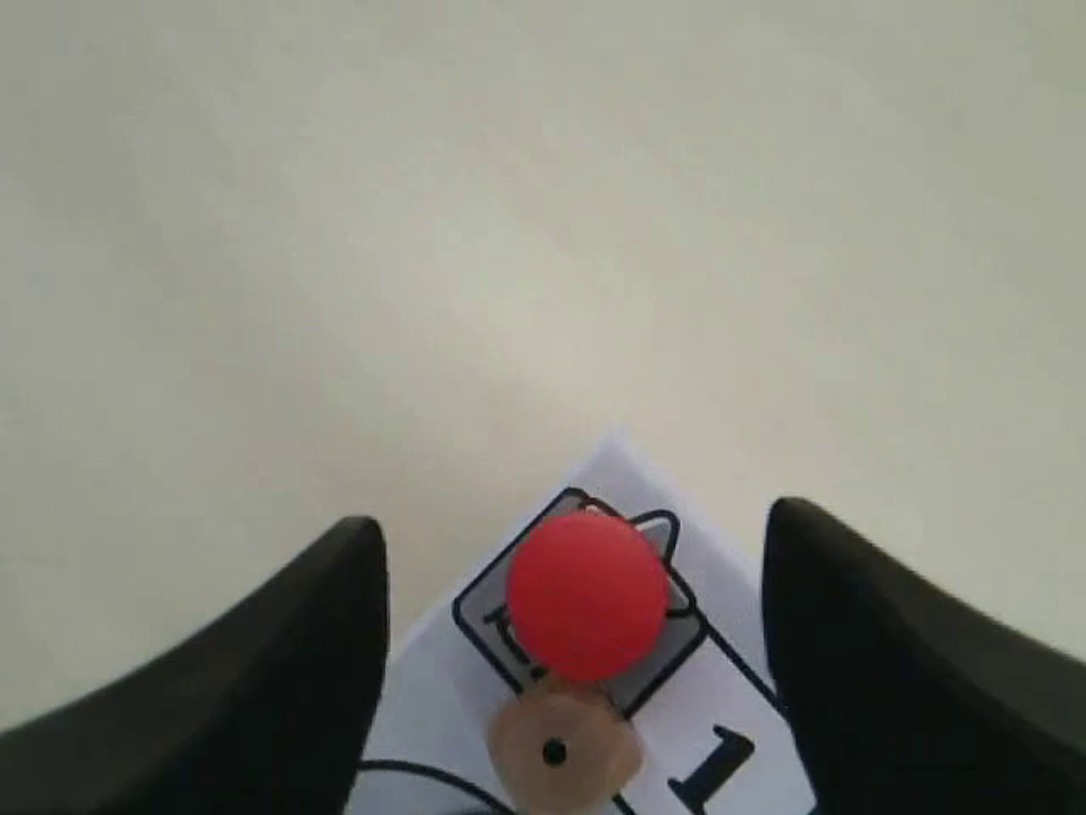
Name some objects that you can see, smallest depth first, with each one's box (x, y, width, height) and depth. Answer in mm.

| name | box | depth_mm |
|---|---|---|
| red ball | [507, 511, 160, 172] | 173 |
| wooden peg | [489, 676, 154, 139] | 192 |
| white printed board | [346, 440, 468, 375] | 215 |

